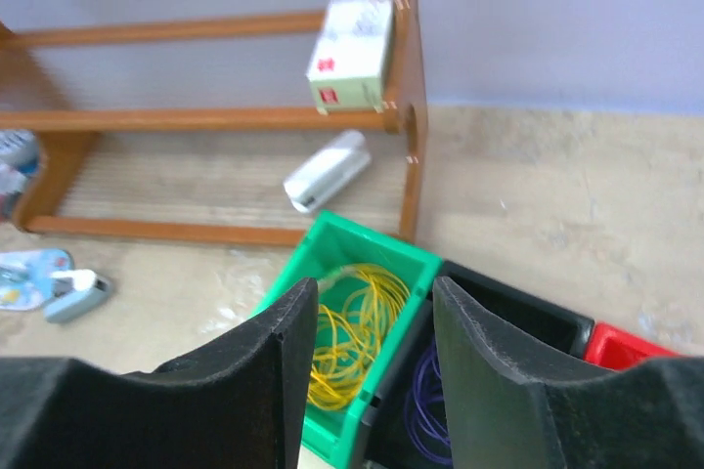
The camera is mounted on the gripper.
- From the wrist camera view, how far is the green bin near [368, 235] from the fingertips? A rough figure will do. Answer in a sentence.
- The Euclidean distance from the gripper fingertips to the green bin near [368, 235] is 22 cm.
- How much more must the gripper move forward for its fingers to be level with the black bin near [524, 304]? A rough figure will do. Answer in a sentence.
- Along the gripper's pointing direction, the black bin near [524, 304] lies ahead of the fingertips by 8 cm.
- Is the black bin near [524, 304] located on the left relative to the gripper in this image?
- No
